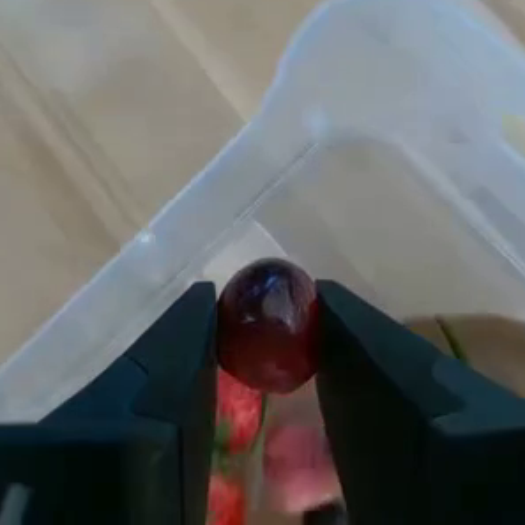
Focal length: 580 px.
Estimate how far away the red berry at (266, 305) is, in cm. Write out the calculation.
Real size ≈ 2.4 cm
Endpoints: (266, 258), (266, 393)
Apparent size = 393 - 258 = 135 px
Depth = focal length · real size / apparent size = 580 · 2.4 / 135 = 10.3 cm
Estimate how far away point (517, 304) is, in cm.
18.2
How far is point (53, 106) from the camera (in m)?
0.22
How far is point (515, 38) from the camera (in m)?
0.19
